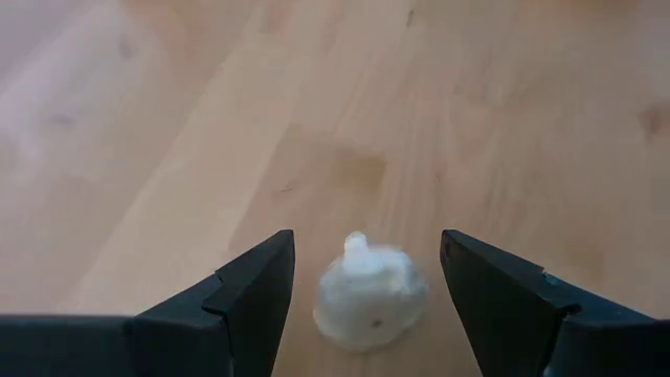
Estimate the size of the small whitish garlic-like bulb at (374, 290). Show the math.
True size ≈ 3.7 cm
Edge pixels: (339, 345), (401, 250)
Apparent size = √((401 − 339)² + (345 − 250)²) = 113 px
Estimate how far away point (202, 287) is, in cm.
6.8
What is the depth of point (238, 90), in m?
0.166
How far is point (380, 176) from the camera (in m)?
0.147
